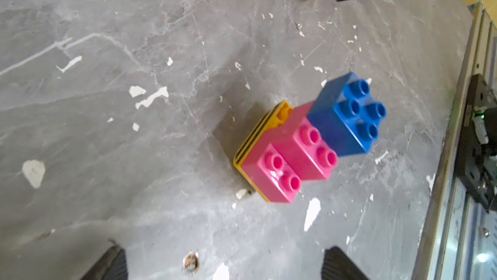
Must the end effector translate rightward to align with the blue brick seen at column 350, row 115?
yes
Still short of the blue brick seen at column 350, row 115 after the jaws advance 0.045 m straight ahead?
yes
